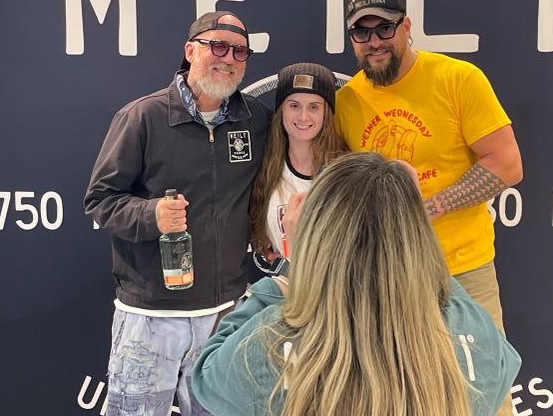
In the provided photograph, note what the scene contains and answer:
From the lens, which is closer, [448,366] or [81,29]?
[448,366]

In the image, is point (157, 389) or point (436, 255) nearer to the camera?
point (436, 255)

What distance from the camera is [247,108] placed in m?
2.63

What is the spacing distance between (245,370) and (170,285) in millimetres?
1151

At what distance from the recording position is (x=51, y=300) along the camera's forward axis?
3.20 meters

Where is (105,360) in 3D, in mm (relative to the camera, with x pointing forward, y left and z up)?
(3203, 669, -594)

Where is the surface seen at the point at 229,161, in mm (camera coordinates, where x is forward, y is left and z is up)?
(2591, 153, 151)

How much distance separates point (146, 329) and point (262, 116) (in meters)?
0.79

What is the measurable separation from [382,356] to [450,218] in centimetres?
135

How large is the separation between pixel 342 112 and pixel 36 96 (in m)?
1.23

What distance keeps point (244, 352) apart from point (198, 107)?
1.33 m

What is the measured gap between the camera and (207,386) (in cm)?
146

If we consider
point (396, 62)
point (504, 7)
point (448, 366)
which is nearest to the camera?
point (448, 366)

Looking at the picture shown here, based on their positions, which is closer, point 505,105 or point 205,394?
point 205,394

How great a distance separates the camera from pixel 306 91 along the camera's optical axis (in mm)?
2516

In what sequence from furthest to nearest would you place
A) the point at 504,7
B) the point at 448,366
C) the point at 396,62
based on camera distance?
the point at 504,7, the point at 396,62, the point at 448,366

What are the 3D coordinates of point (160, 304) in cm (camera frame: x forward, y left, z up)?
(259, 37, -31)

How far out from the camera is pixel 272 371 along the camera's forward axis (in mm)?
1365

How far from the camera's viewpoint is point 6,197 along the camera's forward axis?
10.4 feet

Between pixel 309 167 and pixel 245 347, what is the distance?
126cm

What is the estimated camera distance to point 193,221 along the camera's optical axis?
2.58 m

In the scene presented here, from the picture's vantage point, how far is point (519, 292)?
3.10 metres

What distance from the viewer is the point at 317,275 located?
1306 mm
